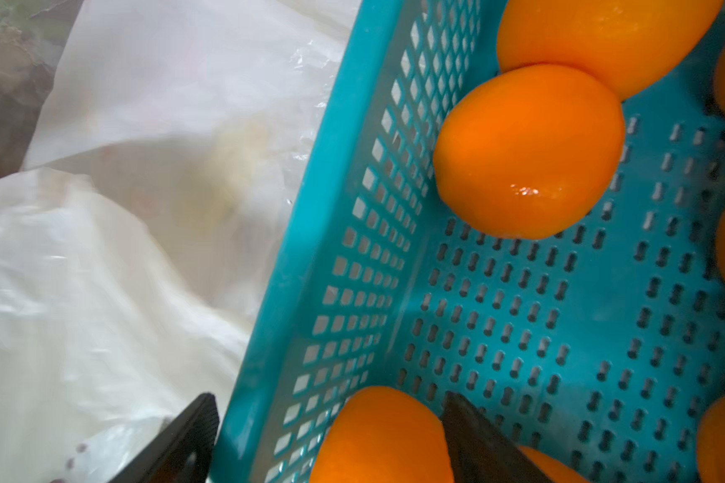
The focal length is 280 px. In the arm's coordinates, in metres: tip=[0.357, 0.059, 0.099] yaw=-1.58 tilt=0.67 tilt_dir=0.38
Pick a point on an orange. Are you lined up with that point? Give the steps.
Orange: pixel (530, 141)
Spot straight below the gripper: (355, 377)
Offset right in the picture ≈ 0.073 m
Offset up in the picture ≈ 0.092 m
Picture right, in the arm's axes = (cos(yaw), sin(yaw)) = (cos(-1.58), sin(-1.58)) = (-0.009, -1.000)
Picture up, in the arm's axes = (-sin(yaw), cos(yaw)) = (1.000, -0.009)
Move = offset right × picture right + offset up × picture up = 0.073 × (-0.009, -1.000) + 0.092 × (1.000, -0.009) = (0.091, -0.074) m
New position = tip + move = (0.357, 0.059) + (0.091, -0.074) = (0.448, -0.015) m
Distance to move = √(0.091² + (-0.074)²) = 0.117 m
Lined up (within 0.02 m)? 0.117 ≥ 0.02, so no
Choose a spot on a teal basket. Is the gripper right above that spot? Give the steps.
Teal basket: pixel (574, 329)
Spot straight below the gripper: (355, 377)
Offset right in the picture ≈ 0.108 m
Offset up in the picture ≈ 0.021 m
Picture right, in the arm's axes = (cos(yaw), sin(yaw)) = (cos(-1.58), sin(-1.58)) = (-0.009, -1.000)
Picture up, in the arm's axes = (-sin(yaw), cos(yaw)) = (1.000, -0.009)
Move = offset right × picture right + offset up × picture up = 0.108 × (-0.009, -1.000) + 0.021 × (1.000, -0.009) = (0.020, -0.108) m
New position = tip + move = (0.357, 0.059) + (0.020, -0.108) = (0.377, -0.049) m
Distance to move = √(0.020² + (-0.108)²) = 0.110 m
Lined up (within 0.02 m)? 0.110 ≥ 0.02, so no
